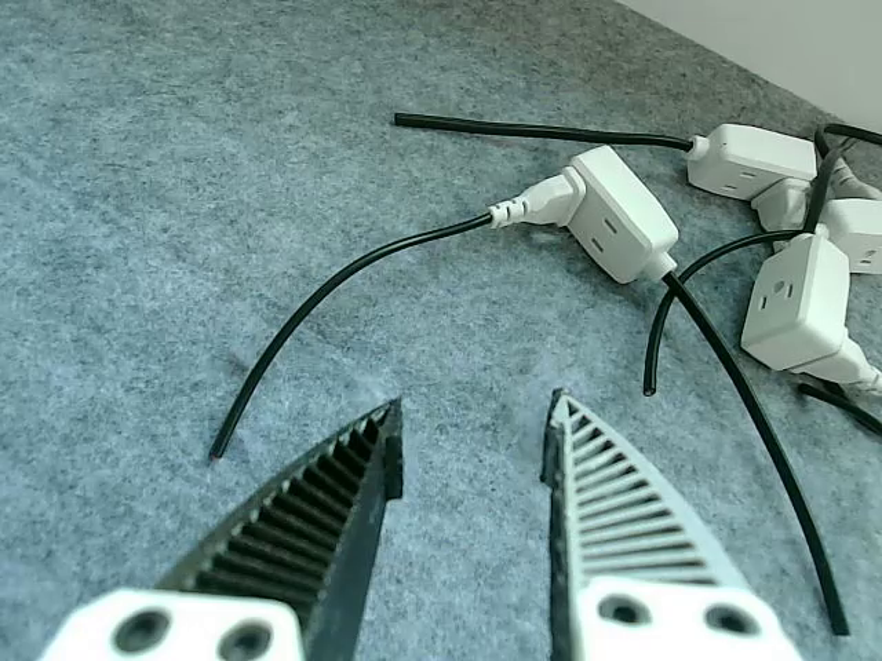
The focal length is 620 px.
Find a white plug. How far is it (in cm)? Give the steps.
Pixel: (739, 159)
Endpoints: (688, 161), (815, 161)
Size in pixels = 815 - 688 = 127 px
True size: about 5.4 cm
Depth = focal length * true size / size in pixels = 620 * 5.4 / 127 = 26.4 cm
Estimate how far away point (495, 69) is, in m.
0.300
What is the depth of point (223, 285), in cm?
20.8
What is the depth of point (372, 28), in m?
0.296
